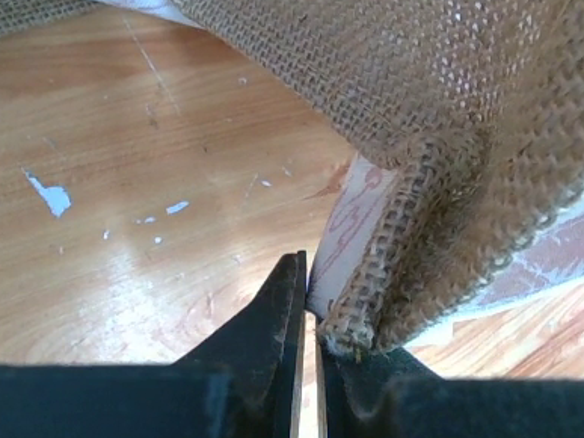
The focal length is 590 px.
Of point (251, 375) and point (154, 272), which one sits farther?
point (154, 272)

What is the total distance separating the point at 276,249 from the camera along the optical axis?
0.235 meters

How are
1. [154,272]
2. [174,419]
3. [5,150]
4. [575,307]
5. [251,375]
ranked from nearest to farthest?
1. [174,419]
2. [251,375]
3. [5,150]
4. [154,272]
5. [575,307]

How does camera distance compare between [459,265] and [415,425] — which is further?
[459,265]

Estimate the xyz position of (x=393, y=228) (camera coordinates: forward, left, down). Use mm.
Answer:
(96, -16, 2)

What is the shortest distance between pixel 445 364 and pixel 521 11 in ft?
0.790

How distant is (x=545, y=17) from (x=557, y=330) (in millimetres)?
317

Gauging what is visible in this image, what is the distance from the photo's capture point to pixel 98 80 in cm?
19.2

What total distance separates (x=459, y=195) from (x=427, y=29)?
3.0 cm

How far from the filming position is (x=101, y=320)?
197 mm

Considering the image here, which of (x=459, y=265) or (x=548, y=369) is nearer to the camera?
(x=459, y=265)

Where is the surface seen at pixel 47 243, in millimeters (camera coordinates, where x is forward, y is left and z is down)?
(186, 76, 8)

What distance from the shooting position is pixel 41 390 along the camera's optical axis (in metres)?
0.034

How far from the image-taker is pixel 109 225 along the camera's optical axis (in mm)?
197

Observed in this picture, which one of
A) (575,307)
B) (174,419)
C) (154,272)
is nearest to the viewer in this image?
(174,419)

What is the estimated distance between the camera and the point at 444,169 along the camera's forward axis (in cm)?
10.0

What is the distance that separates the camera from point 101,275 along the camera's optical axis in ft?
0.644

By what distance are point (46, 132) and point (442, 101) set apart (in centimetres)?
13.0

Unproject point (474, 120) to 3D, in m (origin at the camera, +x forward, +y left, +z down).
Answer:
(0.101, -0.032, -0.017)

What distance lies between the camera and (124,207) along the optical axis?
19.9 cm

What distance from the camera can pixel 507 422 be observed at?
0.105 feet

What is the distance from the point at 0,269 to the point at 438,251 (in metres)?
0.140

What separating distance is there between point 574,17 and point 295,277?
73 mm
